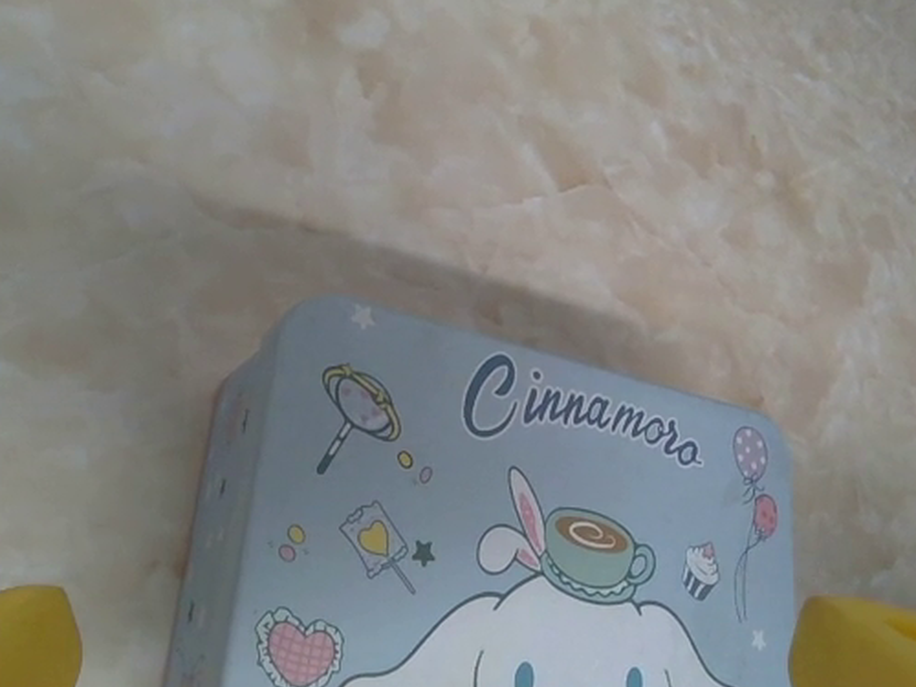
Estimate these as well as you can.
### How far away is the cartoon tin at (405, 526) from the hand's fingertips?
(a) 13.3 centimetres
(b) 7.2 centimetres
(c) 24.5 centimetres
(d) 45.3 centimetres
(b)

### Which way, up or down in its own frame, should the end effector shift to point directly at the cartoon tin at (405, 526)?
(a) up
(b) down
(b)

